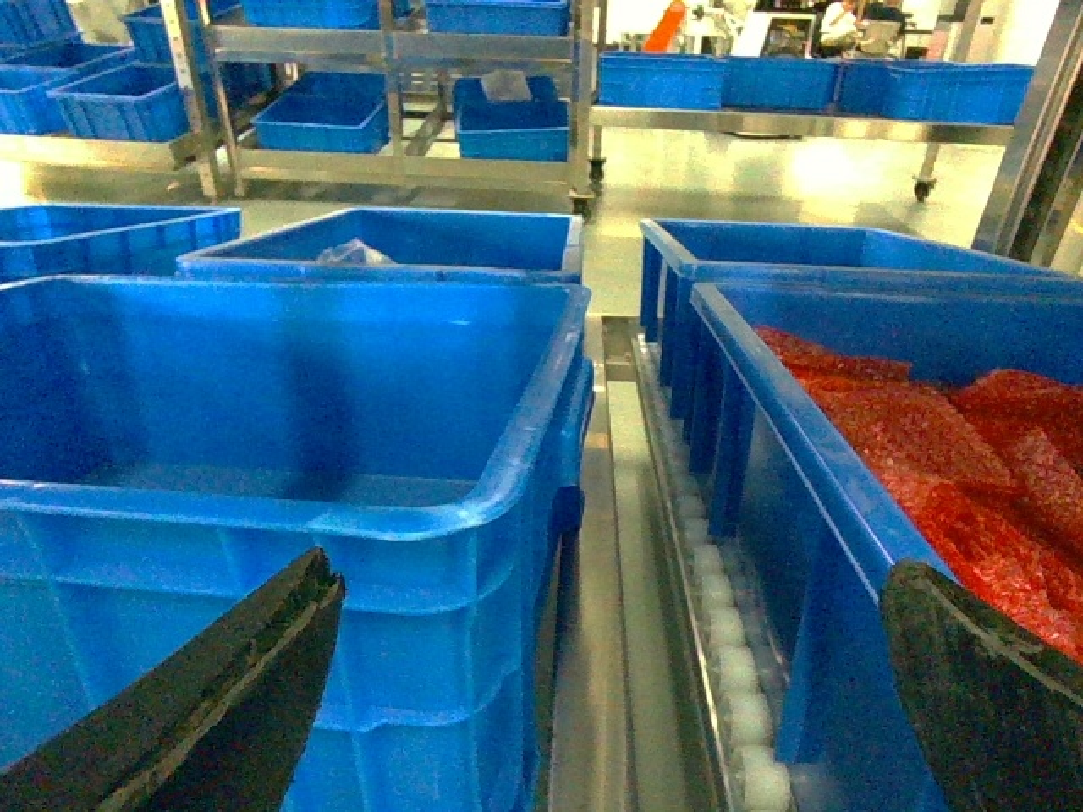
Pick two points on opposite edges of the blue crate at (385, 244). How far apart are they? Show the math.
Actual size ≈ 35.3 cm
Endpoints: (231, 243), (581, 247)
Size in pixels = √((581 - 231)² + (247 - 243)²) = 350 px
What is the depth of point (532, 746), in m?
0.287
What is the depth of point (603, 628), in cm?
37.6
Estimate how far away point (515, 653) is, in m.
0.238
